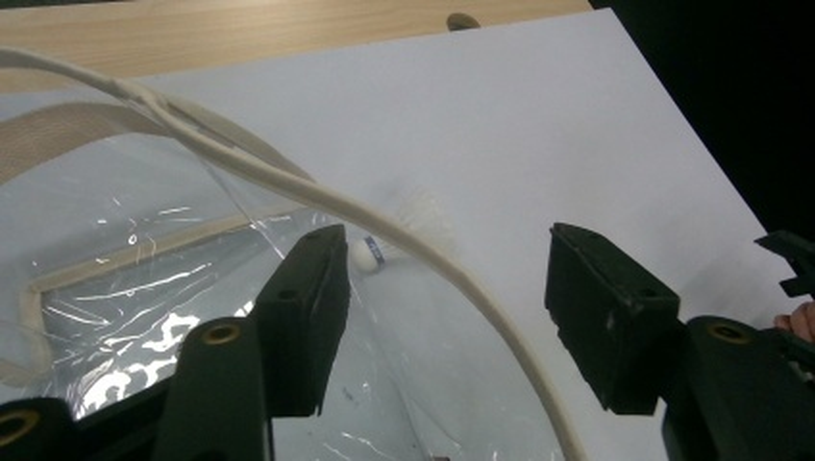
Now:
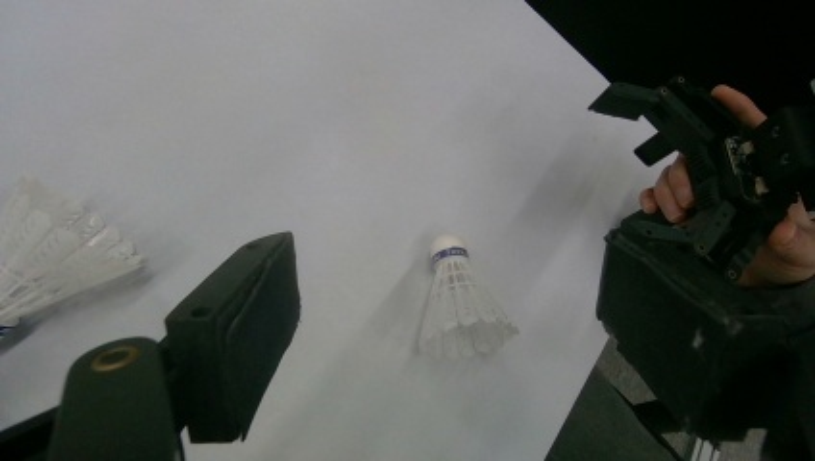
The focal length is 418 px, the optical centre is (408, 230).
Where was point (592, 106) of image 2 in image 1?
[758, 240]
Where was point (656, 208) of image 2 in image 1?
[791, 329]
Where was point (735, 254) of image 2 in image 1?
out of view
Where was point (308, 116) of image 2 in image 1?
[543, 186]
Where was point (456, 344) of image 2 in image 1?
hidden
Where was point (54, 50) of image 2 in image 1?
[415, 108]
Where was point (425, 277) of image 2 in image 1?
hidden
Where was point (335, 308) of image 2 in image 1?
[539, 318]
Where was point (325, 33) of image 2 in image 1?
[562, 133]
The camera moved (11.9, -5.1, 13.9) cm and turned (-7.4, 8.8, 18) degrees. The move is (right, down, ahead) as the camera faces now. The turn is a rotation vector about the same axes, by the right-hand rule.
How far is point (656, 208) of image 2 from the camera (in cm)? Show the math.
Same point in image 1: (791, 329)
Lens distortion: small
Corrected for the turn = (791, 329) rotated by (7.4, -8.8, -18) degrees = (688, 168)
Shift in y = 168 - 208 = -40 px
Pixels from centre = 168 - 230 = -62 px
Depth = (focal length × move down - pixels from centre × move ahead) / shift = (418 × (-5.1) - (-62) × 13.9) / (-40) = (-2131.8 - (-861.8)) / (-40) = -1270 / (-40) = 31.8 cm
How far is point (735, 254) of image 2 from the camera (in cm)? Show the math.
Same point in image 1: out of view, so can't triangulate
Depth ≈ 25.1 cm
